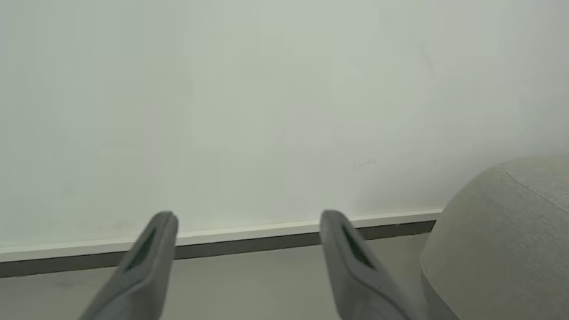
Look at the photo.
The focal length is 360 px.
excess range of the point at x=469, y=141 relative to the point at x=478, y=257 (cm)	29.7
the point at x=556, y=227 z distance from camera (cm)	46.1
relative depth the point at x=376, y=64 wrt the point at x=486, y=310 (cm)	14.8
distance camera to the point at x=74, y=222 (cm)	60.1
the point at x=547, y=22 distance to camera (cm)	74.6
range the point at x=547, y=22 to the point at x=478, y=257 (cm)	50.4
